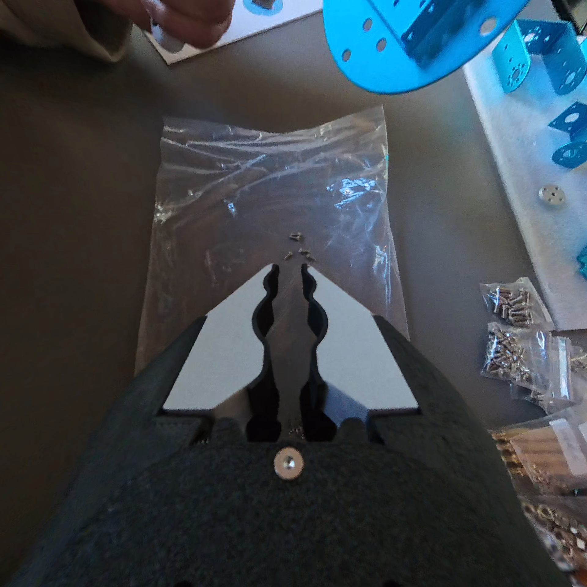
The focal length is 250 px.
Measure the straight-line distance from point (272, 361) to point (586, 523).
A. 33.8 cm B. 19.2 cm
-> B.
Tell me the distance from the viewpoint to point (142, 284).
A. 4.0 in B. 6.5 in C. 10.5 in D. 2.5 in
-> B.
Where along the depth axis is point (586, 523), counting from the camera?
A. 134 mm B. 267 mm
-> A.
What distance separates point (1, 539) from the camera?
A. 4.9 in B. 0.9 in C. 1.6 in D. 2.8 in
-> A.
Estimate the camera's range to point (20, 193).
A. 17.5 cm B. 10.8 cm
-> A.
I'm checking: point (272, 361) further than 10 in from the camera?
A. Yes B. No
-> B.
